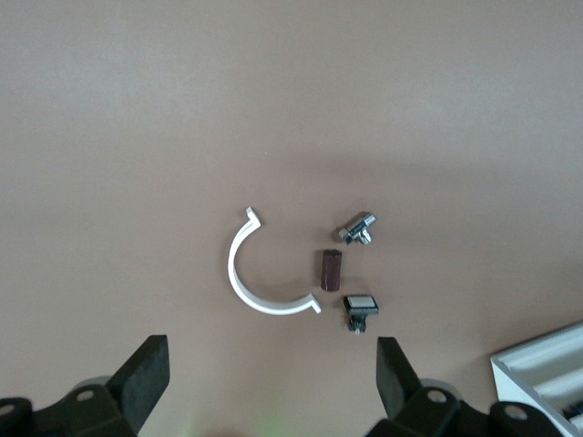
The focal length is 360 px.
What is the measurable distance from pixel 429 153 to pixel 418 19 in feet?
0.60

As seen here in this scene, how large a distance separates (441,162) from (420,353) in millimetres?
340

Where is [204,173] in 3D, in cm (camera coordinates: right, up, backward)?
(-12.3, 6.3, -50.6)

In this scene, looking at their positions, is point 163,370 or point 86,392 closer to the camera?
point 86,392

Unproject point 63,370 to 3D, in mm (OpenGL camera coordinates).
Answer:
(-364, -243, -564)

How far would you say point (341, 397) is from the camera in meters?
0.64

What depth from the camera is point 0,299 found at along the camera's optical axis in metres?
0.52

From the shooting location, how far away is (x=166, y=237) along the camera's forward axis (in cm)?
52.4

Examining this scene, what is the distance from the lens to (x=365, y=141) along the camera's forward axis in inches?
20.39

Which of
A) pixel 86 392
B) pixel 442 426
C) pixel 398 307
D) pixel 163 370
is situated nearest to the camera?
pixel 442 426

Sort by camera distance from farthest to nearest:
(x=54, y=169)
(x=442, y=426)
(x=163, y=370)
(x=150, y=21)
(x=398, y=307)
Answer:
(x=398, y=307), (x=54, y=169), (x=150, y=21), (x=163, y=370), (x=442, y=426)

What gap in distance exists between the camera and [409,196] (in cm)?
54.9

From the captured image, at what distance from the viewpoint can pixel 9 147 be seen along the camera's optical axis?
1.540 feet

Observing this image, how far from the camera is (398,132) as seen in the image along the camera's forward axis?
0.52m

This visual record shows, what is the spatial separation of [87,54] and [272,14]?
0.24 m

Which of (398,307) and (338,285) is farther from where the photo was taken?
(398,307)

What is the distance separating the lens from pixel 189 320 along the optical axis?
0.56 m

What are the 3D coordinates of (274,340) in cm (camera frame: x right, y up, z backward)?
(-2.7, -20.3, -59.0)

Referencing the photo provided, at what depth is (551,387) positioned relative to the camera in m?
0.57

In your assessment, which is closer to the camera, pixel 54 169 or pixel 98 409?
pixel 98 409

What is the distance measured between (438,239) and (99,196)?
0.52 metres

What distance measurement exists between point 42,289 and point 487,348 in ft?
2.47

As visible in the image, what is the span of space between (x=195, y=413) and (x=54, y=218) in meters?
0.39
